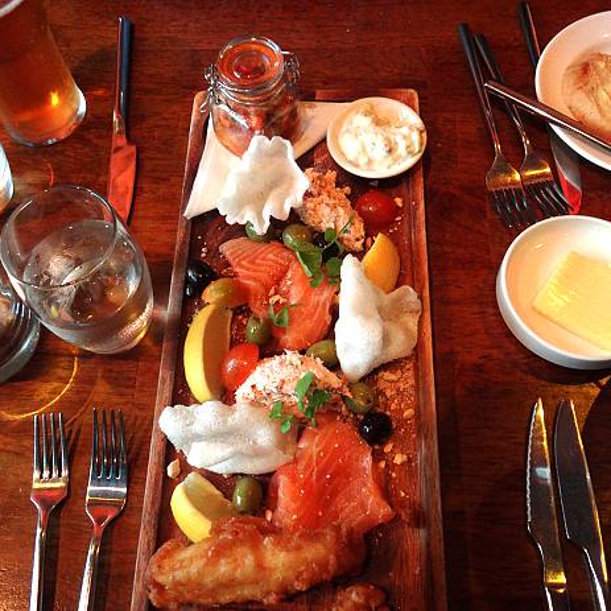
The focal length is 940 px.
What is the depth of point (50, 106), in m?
0.664
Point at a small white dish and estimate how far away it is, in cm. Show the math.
Location: (385, 112)
Opposite edges: (329, 149), (421, 120)
Size in the image = sqrt((421 - 329)^2 + (149 - 120)^2) = 96 px
Actual size: about 6.7 cm
Distance from the camera = focal length * actual size / size in the image = 940 * 6.7 / 96 = 65.6 cm
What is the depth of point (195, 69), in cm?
70.6
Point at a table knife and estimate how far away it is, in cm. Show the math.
Location: (120, 136)
Opposite edges: (123, 17), (123, 221)
Size in the image = 221 - 17 = 204 px
Actual size: about 14.4 cm
Distance from the camera = focal length * actual size / size in the image = 940 * 14.4 / 204 = 66.4 cm
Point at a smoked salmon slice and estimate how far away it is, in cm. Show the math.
Location: (329, 483)
Opposite edges: (269, 500), (376, 469)
Size in the image = sqrt((376 - 269)^2 + (500 - 469)^2) = 111 px
Actual size: about 6.6 cm
Distance from the camera = focal length * actual size / size in the image = 940 * 6.6 / 111 = 55.9 cm
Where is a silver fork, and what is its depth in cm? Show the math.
Location: (500, 168)
Opposite edges: (461, 23), (519, 226)
Size in the image = sqrt((519 - 461)^2 + (226 - 23)^2) = 211 px
Actual size: about 14.4 cm
Distance from the camera = focal length * actual size / size in the image = 940 * 14.4 / 211 = 64.2 cm
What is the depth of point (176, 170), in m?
0.671
